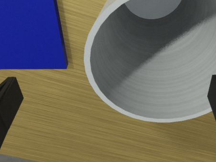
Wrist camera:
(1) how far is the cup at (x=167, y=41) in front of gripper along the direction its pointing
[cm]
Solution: 7 cm from the fingertips.
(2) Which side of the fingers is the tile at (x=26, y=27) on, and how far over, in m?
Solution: Something like 0.09 m to the left.
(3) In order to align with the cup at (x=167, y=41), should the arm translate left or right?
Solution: From what I can see, right.
